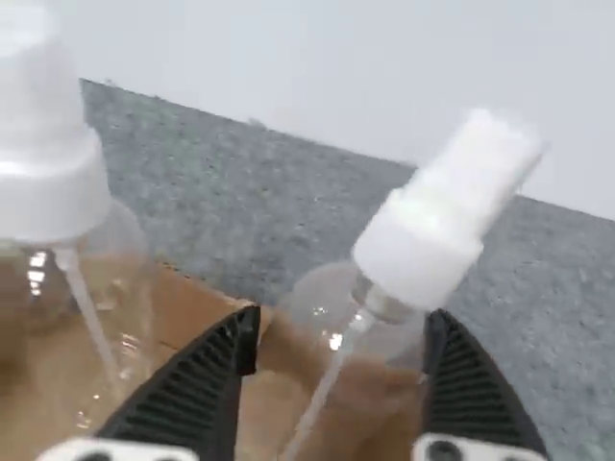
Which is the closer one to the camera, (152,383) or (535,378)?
(152,383)

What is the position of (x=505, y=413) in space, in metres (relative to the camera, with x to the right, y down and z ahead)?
(0.037, 0.035, 0.084)

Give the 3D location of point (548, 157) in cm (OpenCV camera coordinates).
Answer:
(19.1, -6.0, 35.9)

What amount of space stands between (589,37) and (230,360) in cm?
31.7

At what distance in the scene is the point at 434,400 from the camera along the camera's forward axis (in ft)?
0.293

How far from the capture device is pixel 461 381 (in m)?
0.093

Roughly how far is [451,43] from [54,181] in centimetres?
28.0

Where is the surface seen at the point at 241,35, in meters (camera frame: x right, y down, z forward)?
(-0.053, -0.140, 0.311)

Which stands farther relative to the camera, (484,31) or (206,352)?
(484,31)

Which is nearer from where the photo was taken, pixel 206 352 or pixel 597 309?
pixel 206 352

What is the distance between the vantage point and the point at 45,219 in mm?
106

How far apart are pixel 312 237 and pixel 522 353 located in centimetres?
15.0

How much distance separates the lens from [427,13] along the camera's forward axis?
0.952 feet

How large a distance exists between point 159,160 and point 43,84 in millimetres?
222

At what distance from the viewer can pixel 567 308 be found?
0.996 ft

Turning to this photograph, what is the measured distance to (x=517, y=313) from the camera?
0.289 metres

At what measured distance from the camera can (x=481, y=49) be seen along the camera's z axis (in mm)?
303

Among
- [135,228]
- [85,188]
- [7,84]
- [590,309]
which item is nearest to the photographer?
[7,84]

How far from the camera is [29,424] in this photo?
181 mm

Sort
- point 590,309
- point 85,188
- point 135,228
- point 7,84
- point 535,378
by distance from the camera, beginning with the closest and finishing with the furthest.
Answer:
point 7,84, point 85,188, point 135,228, point 535,378, point 590,309

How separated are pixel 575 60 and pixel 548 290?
16.1 cm

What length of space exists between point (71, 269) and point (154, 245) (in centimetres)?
14.0

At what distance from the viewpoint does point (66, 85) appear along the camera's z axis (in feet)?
0.306
